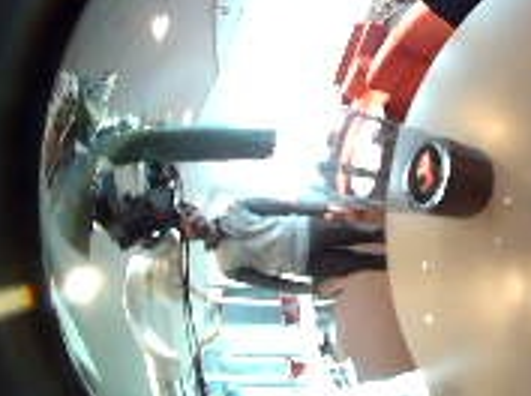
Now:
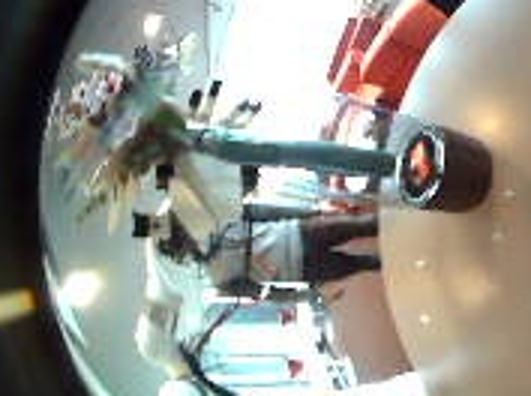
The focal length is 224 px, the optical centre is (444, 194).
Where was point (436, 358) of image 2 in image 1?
[439, 358]
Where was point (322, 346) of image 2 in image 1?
[325, 348]
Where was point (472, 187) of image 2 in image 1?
[475, 194]
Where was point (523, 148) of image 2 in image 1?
[526, 153]
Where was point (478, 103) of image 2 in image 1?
[482, 112]
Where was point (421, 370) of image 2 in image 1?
[424, 369]
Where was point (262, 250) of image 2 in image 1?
[269, 251]
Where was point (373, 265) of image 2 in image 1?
[377, 264]
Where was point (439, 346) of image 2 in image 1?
[443, 346]
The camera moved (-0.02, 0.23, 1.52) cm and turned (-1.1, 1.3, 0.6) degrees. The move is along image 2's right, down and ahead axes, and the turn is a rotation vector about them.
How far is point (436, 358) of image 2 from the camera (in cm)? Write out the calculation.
Match in image 1: (439, 358)
Lens distortion: too large to triangulate
Depth by eye ≈ 35.1 cm
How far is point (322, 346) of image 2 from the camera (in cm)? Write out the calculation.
Match in image 1: (325, 348)
Lens distortion: too large to triangulate
Depth by eye ≈ 357.8 cm
